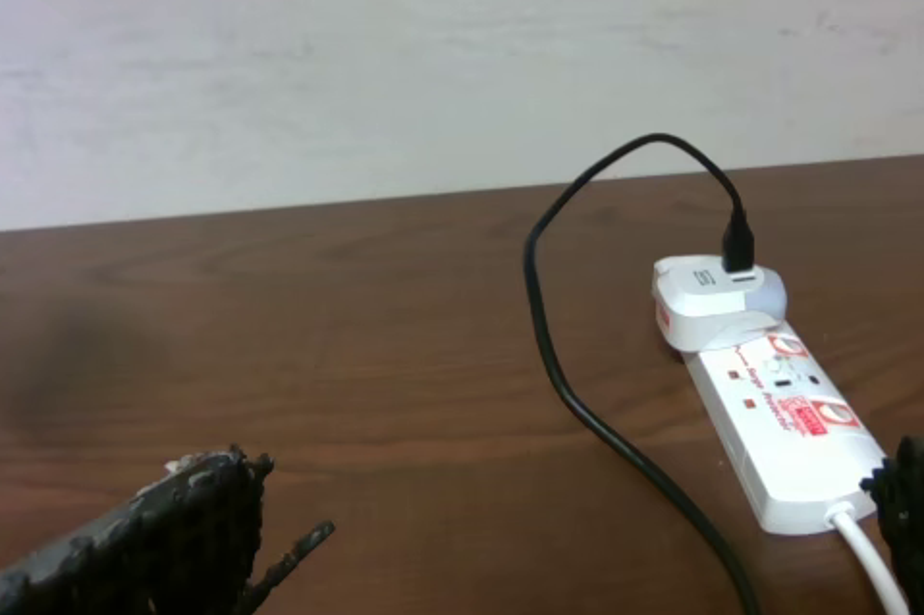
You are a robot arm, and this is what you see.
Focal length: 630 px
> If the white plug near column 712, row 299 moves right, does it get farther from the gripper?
Yes
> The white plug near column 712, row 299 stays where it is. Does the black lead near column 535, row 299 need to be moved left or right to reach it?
Right
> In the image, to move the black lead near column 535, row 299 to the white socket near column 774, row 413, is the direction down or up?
Down
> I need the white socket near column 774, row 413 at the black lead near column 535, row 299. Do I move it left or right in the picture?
Left
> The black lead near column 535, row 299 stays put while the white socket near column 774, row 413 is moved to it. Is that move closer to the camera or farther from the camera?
Farther
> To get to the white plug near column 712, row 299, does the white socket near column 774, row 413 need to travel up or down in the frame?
Up
